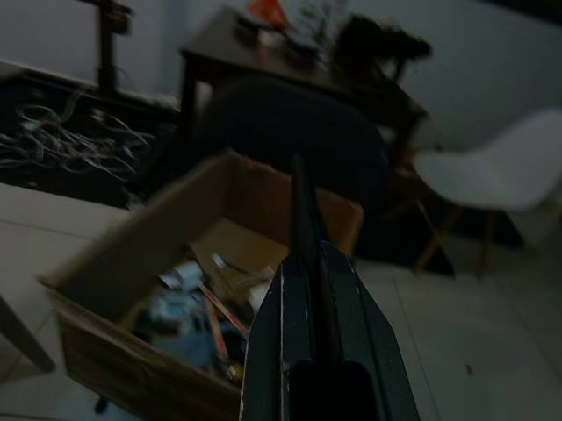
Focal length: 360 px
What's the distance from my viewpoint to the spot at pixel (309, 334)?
Roughly 72 mm
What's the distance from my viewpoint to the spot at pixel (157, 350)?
Roughly 358 mm
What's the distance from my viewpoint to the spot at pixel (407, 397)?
Roughly 63 mm
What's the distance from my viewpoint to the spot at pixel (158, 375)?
Roughly 378 mm
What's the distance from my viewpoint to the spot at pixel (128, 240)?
Roughly 479 mm
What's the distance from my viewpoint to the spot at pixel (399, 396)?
Roughly 63 mm
